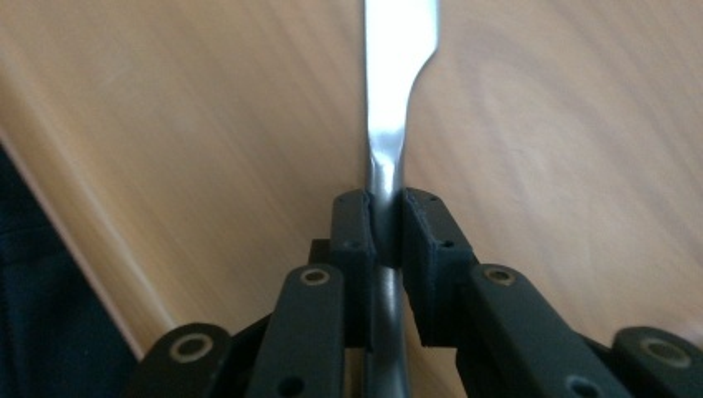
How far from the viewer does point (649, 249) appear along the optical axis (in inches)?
4.09

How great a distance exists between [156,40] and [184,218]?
6.1 cm

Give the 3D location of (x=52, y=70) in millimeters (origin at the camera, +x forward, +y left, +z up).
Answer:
(127, 106, 45)

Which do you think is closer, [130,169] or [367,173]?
[367,173]

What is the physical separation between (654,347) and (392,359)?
0.184 feet

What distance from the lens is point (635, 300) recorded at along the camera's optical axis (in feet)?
0.347

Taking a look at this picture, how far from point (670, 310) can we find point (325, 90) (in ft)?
0.399

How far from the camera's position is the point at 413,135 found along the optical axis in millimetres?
104

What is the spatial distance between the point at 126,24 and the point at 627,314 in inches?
7.26

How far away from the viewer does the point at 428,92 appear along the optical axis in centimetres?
10.6

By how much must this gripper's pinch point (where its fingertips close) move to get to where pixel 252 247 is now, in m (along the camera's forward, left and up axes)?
(0.010, 0.042, -0.010)

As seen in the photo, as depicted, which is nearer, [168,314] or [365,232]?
[365,232]

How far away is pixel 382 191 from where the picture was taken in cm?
9.3

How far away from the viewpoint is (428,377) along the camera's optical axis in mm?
103

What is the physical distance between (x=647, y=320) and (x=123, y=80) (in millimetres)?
184

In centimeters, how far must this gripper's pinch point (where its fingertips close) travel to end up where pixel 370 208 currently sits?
1.8

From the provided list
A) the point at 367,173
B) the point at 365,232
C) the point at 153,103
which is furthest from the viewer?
the point at 153,103

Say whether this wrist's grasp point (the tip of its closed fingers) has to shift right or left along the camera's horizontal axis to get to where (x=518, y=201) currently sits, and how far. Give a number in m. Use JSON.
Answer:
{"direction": "right", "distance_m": 0.041}

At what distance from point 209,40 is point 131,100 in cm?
3.5

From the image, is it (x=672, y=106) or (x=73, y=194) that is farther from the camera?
(x=73, y=194)

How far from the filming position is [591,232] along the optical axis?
0.347 ft

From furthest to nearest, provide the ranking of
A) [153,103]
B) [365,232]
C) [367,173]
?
[153,103] → [367,173] → [365,232]

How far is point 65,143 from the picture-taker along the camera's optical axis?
129 millimetres

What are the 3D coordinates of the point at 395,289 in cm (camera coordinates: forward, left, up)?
(9.5, -1.2, -2.4)

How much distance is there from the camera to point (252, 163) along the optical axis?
119mm

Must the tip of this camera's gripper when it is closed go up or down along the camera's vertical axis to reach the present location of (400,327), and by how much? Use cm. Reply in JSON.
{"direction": "down", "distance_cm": 2.7}

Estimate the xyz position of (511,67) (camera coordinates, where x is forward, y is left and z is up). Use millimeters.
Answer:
(105, -47, 38)
